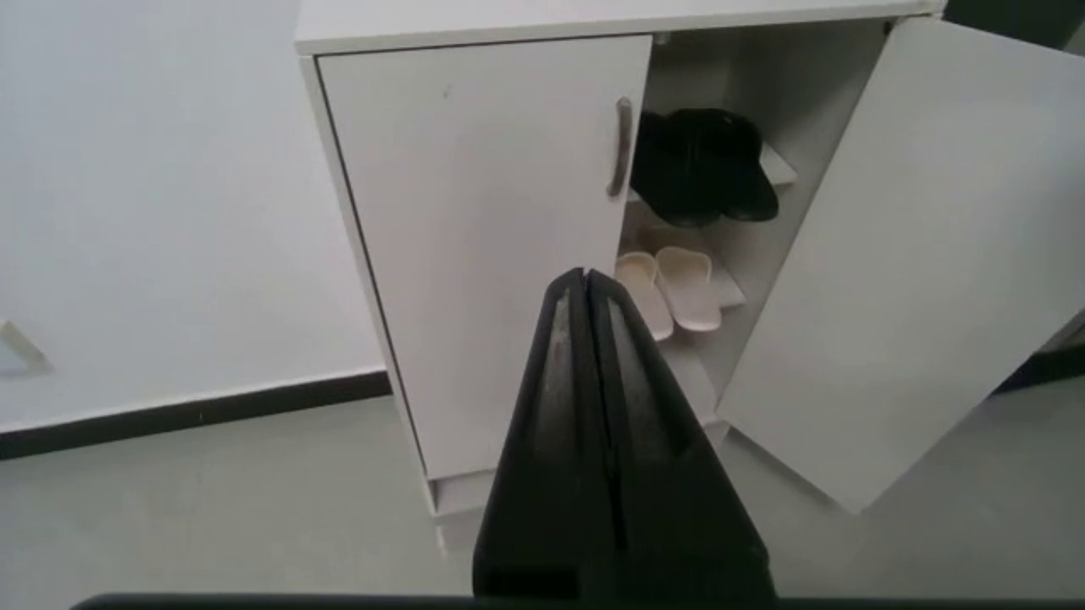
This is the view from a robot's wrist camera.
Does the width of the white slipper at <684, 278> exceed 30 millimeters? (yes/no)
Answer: yes
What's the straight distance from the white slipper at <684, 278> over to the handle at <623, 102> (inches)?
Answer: 18.1 inches
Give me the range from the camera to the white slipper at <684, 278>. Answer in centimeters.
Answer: 91.5 centimeters
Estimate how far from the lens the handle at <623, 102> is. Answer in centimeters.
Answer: 50.7 centimeters
